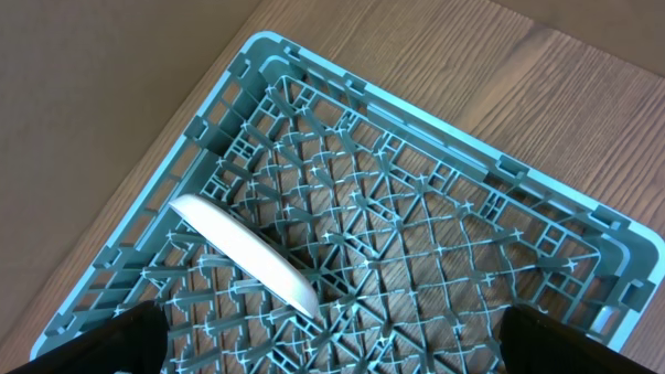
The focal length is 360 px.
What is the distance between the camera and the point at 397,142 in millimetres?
471

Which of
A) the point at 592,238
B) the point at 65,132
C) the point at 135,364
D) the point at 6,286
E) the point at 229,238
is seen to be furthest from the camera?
the point at 6,286

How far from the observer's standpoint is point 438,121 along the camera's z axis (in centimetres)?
36.4

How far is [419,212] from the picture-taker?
44.9cm

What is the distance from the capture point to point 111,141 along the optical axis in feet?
1.665

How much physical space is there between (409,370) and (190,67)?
51.7cm

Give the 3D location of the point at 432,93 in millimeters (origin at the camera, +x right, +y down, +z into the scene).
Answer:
(136, -127, 484)

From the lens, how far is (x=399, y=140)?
18.51 inches

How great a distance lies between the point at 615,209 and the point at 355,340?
0.340 m

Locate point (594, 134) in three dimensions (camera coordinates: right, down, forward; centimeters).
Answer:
(31.8, -6.4, 42.9)

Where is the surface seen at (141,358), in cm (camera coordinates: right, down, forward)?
(-4.4, 4.0, 8.2)

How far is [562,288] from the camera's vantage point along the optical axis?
388 mm

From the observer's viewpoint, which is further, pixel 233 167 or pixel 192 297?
pixel 233 167

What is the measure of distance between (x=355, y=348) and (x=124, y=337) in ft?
1.301

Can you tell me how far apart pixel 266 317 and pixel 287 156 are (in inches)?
8.45

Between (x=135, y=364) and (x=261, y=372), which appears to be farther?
(x=261, y=372)

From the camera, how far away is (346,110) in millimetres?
493

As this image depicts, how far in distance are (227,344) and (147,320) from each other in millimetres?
432

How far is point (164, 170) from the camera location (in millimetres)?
439

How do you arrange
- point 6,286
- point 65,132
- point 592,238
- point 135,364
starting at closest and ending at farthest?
point 135,364, point 592,238, point 65,132, point 6,286

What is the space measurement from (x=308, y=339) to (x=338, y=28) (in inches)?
17.31

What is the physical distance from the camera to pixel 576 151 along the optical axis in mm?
429

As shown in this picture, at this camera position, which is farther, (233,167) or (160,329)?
(233,167)
